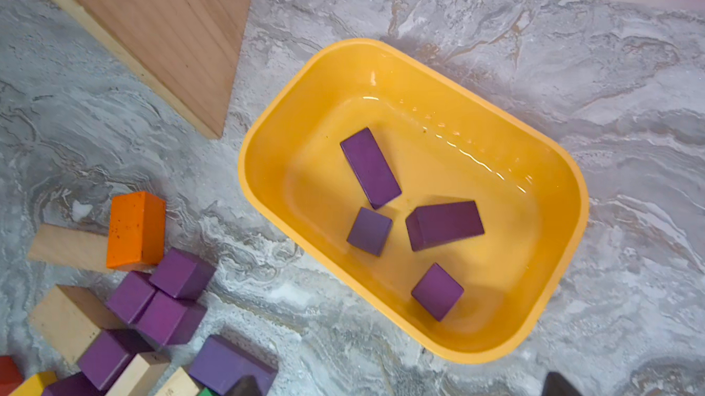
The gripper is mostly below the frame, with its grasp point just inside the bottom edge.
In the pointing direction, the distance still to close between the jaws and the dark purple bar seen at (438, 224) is 7 in.
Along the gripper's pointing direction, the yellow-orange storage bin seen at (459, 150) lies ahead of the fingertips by 10 in.
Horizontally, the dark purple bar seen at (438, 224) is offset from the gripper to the right.
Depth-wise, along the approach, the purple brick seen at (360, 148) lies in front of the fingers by 9 in.
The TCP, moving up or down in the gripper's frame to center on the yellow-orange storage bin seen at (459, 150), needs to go 1 in down.
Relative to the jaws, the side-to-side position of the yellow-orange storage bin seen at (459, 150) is 2 in to the right.
